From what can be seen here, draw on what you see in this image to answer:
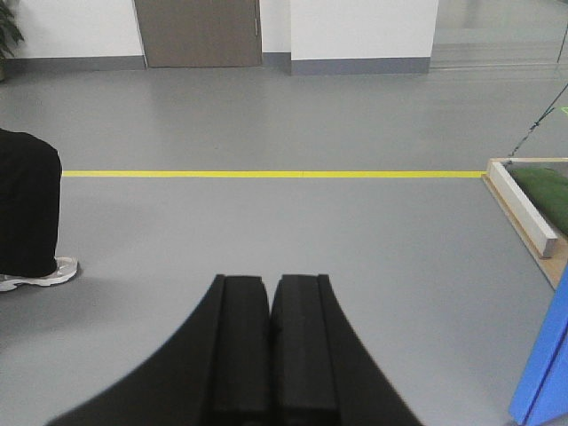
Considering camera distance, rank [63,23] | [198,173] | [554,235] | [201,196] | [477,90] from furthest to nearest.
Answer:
[63,23]
[477,90]
[198,173]
[201,196]
[554,235]

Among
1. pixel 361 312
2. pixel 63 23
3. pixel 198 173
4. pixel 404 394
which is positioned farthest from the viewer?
pixel 63 23

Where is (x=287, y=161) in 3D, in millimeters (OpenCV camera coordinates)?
(68, -141, 2040)

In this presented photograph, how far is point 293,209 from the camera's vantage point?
5.581 ft

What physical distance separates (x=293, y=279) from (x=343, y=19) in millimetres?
3038

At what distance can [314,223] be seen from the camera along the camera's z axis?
63.76 inches

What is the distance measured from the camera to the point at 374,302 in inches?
50.27

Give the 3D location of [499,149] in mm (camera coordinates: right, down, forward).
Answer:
(1041, -197, 2040)

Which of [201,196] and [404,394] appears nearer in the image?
[404,394]

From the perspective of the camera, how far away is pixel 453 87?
2.750 meters

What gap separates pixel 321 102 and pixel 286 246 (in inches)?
54.50

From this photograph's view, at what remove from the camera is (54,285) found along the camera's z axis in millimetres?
1412

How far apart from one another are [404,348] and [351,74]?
7.631 ft

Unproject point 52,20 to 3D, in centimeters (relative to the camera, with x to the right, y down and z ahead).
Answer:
(-163.9, -127.4, 329.1)

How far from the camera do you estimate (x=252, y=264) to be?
4.729 feet

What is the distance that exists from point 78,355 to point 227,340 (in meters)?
1.247

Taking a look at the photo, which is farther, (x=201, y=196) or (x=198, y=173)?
(x=198, y=173)

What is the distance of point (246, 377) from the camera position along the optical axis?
96mm

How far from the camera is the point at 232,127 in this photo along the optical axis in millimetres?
2410

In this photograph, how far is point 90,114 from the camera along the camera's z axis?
266.6cm

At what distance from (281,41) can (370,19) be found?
67.3cm

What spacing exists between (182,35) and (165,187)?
1.827 meters
